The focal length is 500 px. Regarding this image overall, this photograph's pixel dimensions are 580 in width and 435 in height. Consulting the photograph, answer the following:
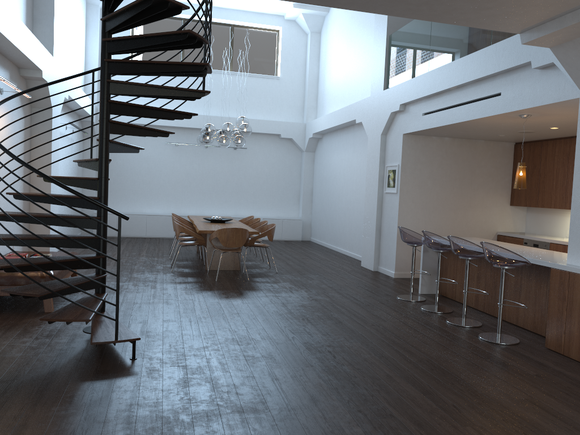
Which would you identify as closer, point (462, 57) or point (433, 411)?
point (433, 411)

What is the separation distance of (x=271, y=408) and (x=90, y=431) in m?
1.12

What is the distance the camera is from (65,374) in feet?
12.3

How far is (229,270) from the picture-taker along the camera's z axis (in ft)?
28.7

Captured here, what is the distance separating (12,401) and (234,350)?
1.79 meters

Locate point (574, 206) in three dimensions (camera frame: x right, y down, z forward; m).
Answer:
(2.76, -0.11, 4.86)

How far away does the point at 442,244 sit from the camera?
622cm

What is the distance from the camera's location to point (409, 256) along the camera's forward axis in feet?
29.0

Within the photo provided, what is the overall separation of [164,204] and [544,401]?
37.8ft

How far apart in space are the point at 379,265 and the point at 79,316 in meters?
6.35

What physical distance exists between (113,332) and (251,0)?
11.1 meters

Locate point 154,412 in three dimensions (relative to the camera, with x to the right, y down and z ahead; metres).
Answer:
(-0.86, 1.25, 3.21)

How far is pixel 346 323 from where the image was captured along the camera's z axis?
5584mm

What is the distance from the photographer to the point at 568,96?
5.11 metres

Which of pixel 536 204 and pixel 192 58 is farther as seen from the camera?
pixel 192 58

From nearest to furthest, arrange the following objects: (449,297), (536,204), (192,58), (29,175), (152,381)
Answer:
(152,381), (449,297), (29,175), (536,204), (192,58)

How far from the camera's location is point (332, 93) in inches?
514

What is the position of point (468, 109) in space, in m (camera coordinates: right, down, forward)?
(2.41, -1.47, 6.80)

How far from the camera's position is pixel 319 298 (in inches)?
269

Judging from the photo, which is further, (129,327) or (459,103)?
(459,103)

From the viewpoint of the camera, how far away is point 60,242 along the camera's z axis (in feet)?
15.2

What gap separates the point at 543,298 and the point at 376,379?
8.44 ft

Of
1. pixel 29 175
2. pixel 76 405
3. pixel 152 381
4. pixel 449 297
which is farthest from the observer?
pixel 29 175
